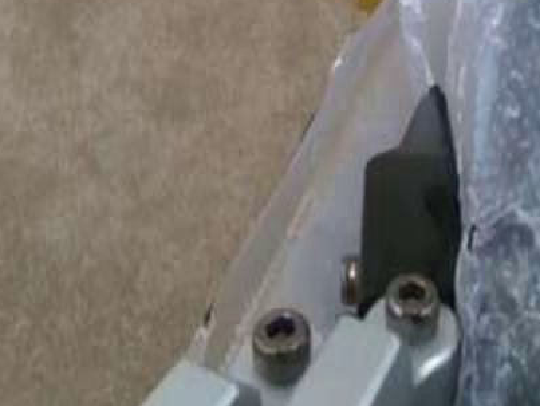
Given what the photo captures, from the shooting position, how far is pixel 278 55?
2.068 ft

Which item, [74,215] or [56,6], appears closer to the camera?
[74,215]

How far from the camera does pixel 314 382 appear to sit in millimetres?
81

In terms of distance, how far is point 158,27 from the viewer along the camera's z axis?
0.64 metres

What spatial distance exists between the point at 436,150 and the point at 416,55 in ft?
0.09

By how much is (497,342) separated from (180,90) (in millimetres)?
535

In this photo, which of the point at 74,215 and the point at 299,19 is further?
the point at 299,19

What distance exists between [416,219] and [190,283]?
1.335ft

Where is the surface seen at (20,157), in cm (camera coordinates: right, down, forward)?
(-19.0, -2.8, 55.2)

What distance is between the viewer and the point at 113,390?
458 mm

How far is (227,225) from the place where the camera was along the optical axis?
527 mm

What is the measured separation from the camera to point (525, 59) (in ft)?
0.28

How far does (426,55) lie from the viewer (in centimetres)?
13.6

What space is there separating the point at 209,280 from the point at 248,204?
6.1 centimetres

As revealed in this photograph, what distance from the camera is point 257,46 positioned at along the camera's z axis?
0.64 metres

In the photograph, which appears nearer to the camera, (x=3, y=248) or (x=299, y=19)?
(x=3, y=248)

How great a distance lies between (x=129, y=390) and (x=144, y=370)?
0.01 m

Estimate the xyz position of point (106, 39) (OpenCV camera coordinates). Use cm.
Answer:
(-14.6, -11.4, 62.9)

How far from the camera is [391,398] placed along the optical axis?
0.08 meters

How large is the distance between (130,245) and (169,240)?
0.090ft

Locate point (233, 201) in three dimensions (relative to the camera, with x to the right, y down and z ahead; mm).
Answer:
(-27, -2, 540)
